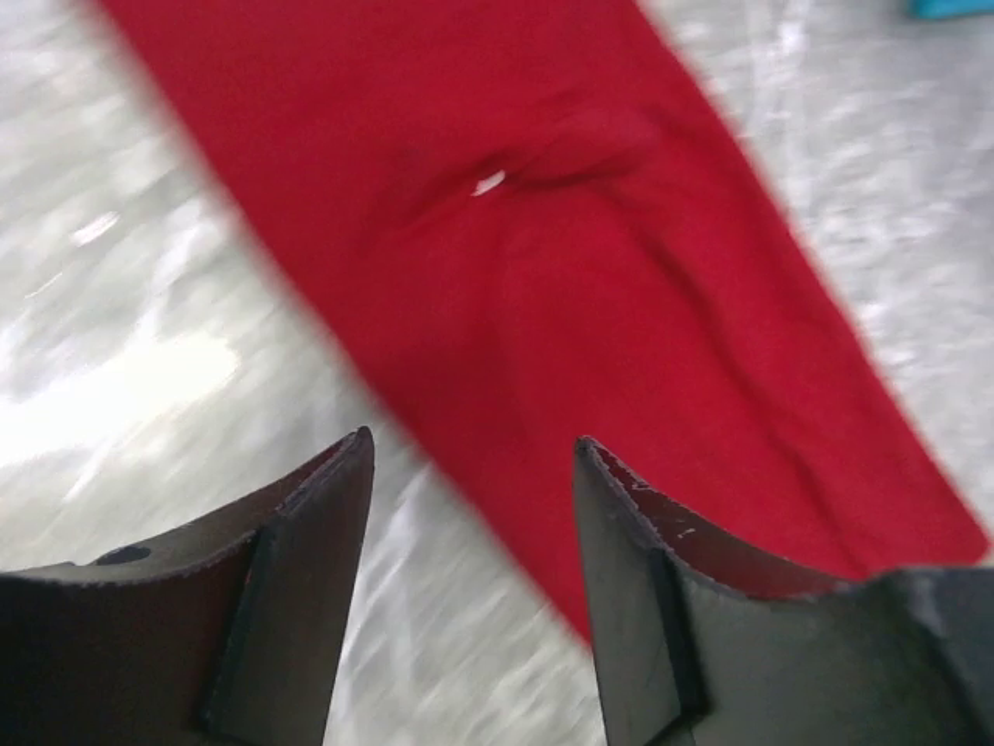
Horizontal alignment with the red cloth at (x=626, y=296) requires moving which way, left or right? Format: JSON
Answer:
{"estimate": "right"}
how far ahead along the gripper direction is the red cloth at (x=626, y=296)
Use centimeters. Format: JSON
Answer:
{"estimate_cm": 15.9}
